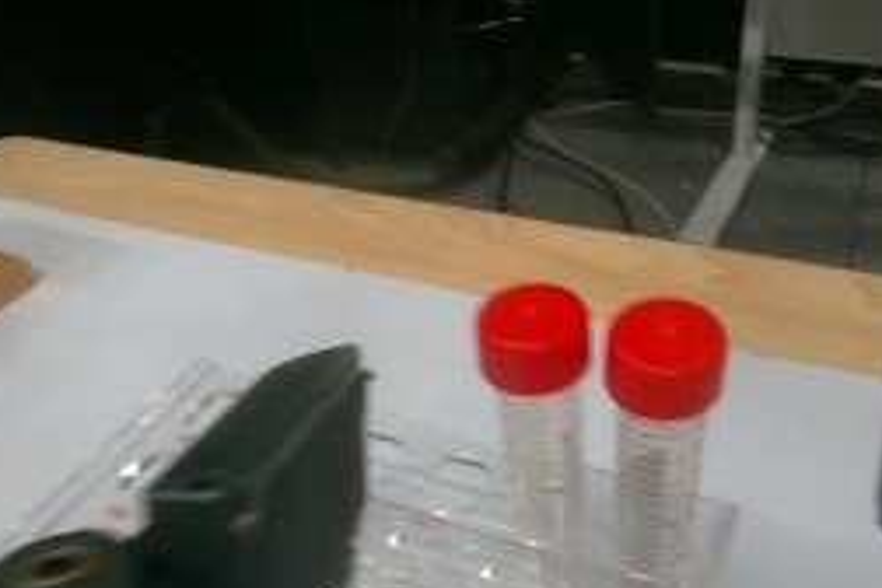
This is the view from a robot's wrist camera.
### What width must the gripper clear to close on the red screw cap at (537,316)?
It measures about 1.8 centimetres.

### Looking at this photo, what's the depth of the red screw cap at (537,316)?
About 13.4 centimetres from the camera.

